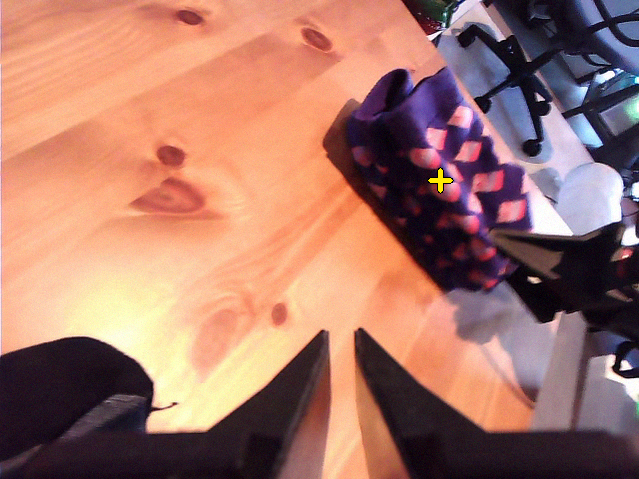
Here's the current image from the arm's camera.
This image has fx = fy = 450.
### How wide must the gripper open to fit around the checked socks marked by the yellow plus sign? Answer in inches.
Roughly 4 in

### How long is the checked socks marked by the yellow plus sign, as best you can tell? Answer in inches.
Roughly 7 in

